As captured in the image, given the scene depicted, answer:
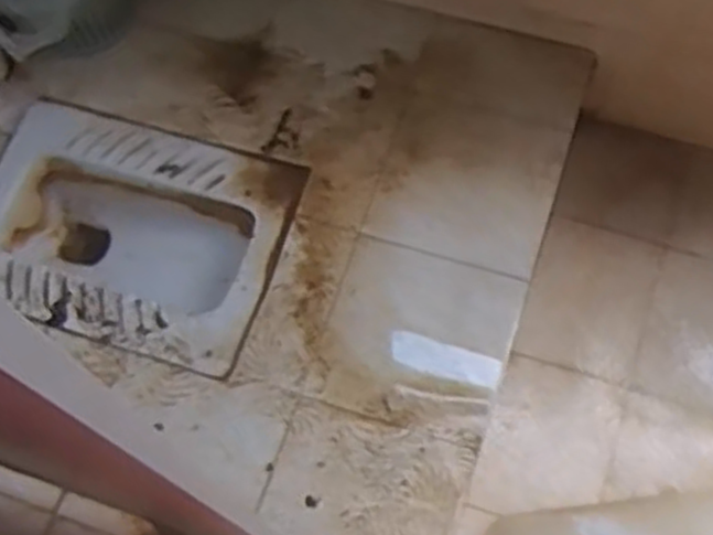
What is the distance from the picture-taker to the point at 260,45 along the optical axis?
1.655m

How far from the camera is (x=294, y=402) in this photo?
4.629 ft

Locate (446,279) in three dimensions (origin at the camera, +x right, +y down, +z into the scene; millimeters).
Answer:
(154, 21, 1491)

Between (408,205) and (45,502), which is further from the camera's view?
(408,205)

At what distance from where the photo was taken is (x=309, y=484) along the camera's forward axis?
1361mm

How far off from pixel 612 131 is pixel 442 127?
42.9 centimetres

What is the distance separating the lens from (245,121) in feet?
5.359

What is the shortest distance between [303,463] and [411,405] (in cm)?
19.7

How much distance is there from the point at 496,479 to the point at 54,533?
798 millimetres

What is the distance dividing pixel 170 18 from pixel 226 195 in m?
0.355

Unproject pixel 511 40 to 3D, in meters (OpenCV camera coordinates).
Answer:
(0.293, -0.426, 1.677)

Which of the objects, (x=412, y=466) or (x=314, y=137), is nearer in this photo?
(x=412, y=466)

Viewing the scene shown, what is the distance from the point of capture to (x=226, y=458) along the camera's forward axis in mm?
1381

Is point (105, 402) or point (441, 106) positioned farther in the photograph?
point (441, 106)

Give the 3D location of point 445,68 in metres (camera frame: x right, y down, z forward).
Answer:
(0.167, -0.369, 1.662)

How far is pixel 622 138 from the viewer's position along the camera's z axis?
71.11 inches

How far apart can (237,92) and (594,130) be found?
73.2cm

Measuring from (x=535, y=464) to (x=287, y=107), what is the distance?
81.1 cm

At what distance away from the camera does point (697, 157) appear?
178.0 centimetres

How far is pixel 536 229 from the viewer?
1519 mm

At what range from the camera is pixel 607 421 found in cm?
160.4
